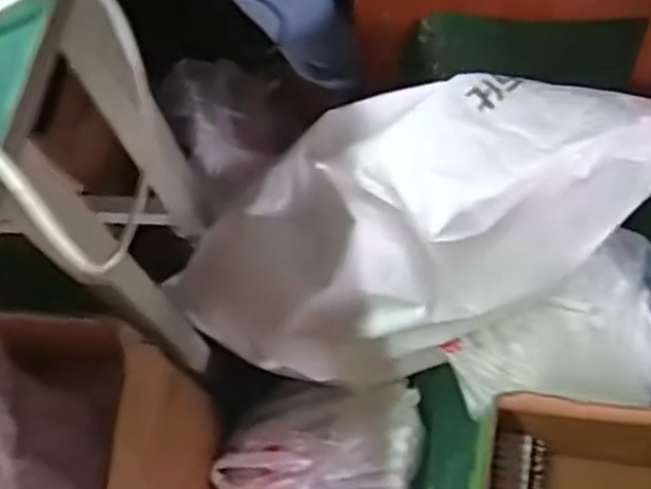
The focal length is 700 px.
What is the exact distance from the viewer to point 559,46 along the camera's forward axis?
1418 millimetres

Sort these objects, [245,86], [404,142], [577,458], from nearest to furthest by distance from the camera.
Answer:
[404,142]
[577,458]
[245,86]

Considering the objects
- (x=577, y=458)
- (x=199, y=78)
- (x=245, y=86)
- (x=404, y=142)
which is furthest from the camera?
(x=245, y=86)

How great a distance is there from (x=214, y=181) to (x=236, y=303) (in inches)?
10.92

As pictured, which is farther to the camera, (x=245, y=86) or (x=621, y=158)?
(x=245, y=86)

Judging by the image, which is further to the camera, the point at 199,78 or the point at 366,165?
the point at 199,78

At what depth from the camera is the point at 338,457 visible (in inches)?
36.37

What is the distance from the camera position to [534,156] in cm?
83.5

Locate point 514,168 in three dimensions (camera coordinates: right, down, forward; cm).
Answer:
(23.1, -9.3, 83.6)

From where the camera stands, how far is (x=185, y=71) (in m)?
1.11

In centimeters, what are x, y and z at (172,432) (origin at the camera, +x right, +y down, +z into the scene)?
(-17.6, 21.8, 82.0)

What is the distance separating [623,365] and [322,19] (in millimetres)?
644

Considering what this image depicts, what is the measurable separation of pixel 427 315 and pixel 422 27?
2.425ft

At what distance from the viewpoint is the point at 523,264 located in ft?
3.08

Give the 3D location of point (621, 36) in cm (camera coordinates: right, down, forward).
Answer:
(59.5, -41.8, 136.4)

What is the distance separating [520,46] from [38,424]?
116.2cm

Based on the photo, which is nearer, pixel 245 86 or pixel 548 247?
pixel 548 247

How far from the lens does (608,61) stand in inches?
54.81

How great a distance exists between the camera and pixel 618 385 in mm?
961

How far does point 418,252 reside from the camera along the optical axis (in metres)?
0.88

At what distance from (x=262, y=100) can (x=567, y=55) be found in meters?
0.64

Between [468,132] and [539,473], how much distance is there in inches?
17.27

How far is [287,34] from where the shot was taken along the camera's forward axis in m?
0.95
